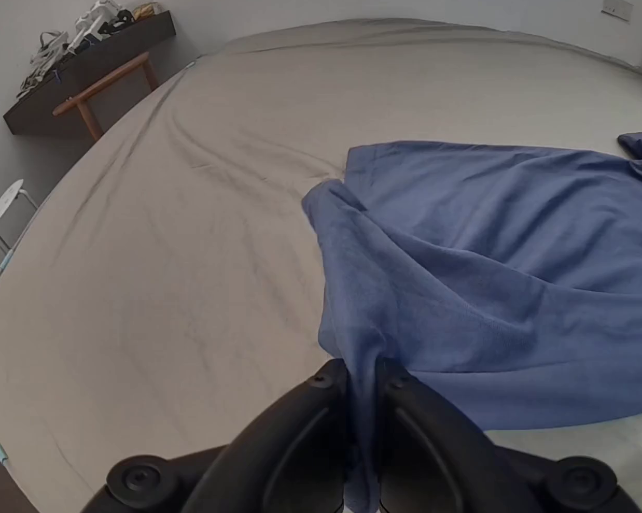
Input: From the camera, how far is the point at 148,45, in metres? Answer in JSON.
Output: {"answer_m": 0.923}
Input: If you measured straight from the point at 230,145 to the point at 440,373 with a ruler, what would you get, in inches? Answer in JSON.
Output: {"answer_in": 16.6}
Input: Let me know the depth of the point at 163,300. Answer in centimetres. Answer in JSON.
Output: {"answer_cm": 27.6}
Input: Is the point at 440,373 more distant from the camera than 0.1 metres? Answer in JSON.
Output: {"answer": true}
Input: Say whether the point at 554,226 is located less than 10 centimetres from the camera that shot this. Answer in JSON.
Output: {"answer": false}
